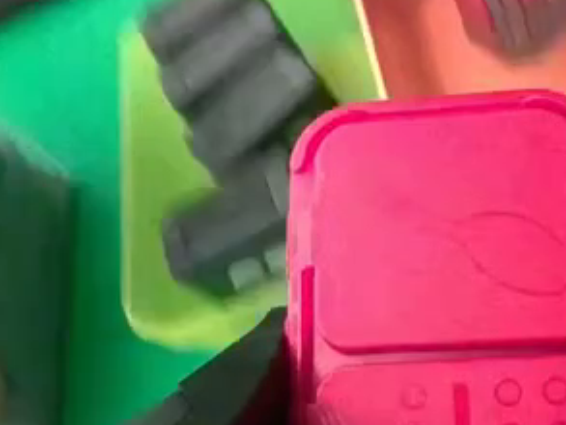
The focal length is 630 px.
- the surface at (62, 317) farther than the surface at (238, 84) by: 10.7 cm
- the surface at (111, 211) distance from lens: 39.9 cm
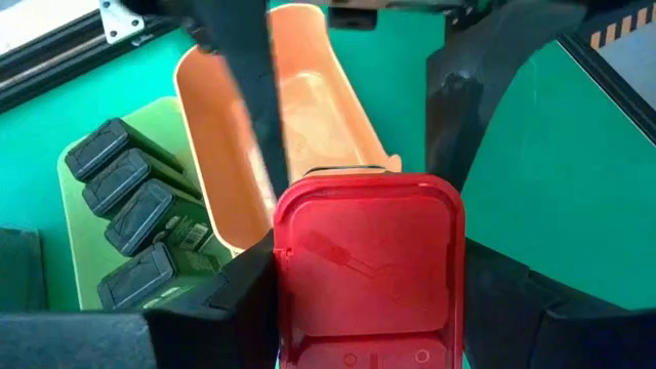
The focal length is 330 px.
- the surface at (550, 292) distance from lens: 6.4 cm
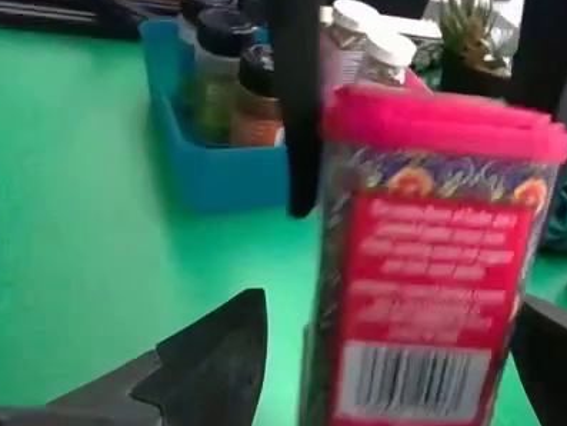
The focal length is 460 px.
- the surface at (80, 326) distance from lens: 28.5 cm
